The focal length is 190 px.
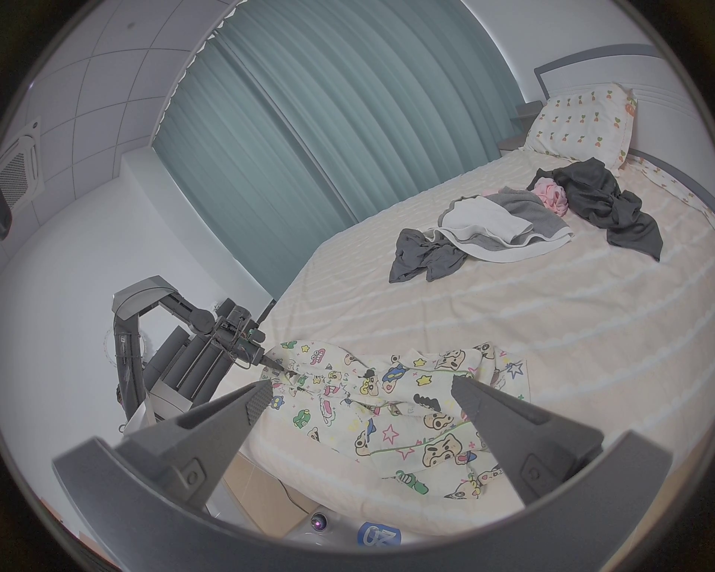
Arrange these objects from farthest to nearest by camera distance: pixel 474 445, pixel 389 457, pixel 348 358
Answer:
pixel 348 358, pixel 389 457, pixel 474 445

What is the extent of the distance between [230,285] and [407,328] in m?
2.40

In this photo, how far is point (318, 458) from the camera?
0.900 feet

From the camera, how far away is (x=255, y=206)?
1745 mm

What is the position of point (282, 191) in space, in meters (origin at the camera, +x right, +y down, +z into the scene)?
(-0.689, -0.874, 1.610)

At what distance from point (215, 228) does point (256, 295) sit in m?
1.01

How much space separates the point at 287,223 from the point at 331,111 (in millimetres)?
1092

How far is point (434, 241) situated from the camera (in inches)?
19.84

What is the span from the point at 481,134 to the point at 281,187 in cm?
172.5

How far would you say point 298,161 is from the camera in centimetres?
141.2

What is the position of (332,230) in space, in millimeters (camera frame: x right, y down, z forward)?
(-235, -525, 1771)

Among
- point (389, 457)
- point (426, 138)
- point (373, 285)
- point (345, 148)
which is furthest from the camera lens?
point (345, 148)

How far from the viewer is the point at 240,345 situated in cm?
43.6

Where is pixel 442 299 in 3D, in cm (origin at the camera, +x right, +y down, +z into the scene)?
(19.0, 2.9, 41.0)

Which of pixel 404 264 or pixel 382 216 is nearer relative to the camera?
pixel 404 264

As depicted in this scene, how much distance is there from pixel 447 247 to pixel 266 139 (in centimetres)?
176.0

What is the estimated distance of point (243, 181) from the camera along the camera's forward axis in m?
1.58

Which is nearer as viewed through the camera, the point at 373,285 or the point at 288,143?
the point at 373,285

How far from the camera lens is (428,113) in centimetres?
102.5

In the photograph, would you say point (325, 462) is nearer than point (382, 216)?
Yes

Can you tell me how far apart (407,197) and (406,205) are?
16.01 inches

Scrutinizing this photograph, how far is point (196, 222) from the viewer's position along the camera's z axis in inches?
73.23

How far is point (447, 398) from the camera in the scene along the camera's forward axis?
0.673ft
